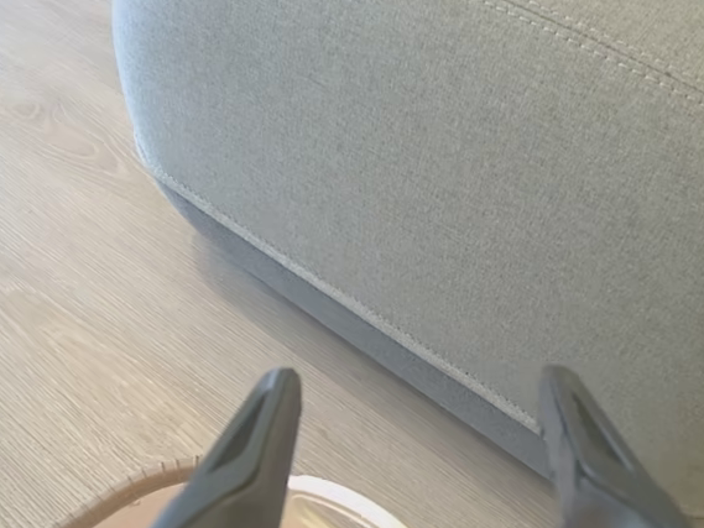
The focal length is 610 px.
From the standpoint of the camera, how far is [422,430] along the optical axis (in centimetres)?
50.6

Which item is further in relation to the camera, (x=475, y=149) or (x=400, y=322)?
(x=400, y=322)

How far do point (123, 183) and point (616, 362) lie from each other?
57.6 cm

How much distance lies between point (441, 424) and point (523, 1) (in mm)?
345

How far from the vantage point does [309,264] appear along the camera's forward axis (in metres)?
0.452

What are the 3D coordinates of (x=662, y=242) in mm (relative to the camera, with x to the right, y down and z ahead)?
(144, -10, 268)

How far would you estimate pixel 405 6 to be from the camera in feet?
1.045

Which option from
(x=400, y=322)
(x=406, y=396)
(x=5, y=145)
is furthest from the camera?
(x=5, y=145)

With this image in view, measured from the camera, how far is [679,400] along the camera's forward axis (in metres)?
0.294

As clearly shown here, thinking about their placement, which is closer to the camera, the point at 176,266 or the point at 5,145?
the point at 176,266

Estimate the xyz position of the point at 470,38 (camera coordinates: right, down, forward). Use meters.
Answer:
(0.058, -0.110, 0.301)

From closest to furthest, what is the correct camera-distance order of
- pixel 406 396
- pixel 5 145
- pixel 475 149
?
pixel 475 149 → pixel 406 396 → pixel 5 145

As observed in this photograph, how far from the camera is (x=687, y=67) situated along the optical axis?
0.257 metres

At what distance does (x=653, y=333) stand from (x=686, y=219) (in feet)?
0.203

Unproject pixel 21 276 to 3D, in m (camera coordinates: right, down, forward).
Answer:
(-0.298, 0.013, 0.594)

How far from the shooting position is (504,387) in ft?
1.237

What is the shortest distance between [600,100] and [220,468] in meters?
0.251

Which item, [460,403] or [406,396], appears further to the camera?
[406,396]

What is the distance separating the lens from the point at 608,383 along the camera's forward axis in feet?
1.046

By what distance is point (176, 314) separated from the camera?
0.577 meters

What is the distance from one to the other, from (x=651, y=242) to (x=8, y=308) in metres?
0.527

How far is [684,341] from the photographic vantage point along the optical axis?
27.8 cm

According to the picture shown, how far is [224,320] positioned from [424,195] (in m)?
0.292
